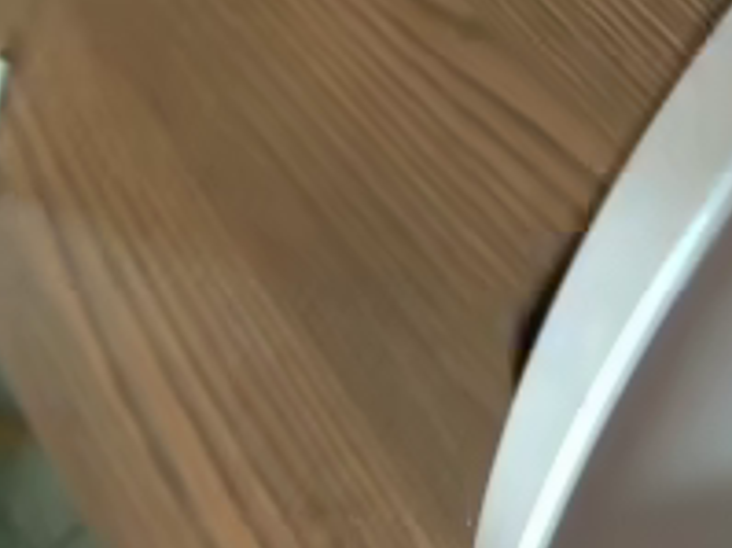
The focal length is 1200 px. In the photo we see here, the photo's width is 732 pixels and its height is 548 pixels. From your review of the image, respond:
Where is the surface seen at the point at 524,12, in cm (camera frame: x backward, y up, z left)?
(-33.9, 7.5, -4.6)

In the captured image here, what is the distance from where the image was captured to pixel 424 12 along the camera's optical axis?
36.4cm

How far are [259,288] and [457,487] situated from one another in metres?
0.10

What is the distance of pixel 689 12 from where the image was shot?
0.30m

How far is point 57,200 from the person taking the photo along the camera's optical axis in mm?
501

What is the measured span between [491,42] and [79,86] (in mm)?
205

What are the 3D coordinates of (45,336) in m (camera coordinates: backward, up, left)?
(-0.506, -0.025, 0.130)

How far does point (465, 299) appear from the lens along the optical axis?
0.35 m

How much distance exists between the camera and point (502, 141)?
34.5cm

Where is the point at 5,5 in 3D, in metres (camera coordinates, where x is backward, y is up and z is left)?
(-0.502, 0.110, 0.146)

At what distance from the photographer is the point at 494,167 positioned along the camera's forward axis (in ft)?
1.14

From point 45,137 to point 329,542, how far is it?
8.50 inches

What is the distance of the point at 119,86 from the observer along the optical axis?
18.51 inches

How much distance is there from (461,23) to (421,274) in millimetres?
76

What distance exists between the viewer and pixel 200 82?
17.21 inches

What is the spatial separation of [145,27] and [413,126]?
141 millimetres

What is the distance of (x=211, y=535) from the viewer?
436 mm

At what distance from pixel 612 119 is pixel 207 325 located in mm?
180
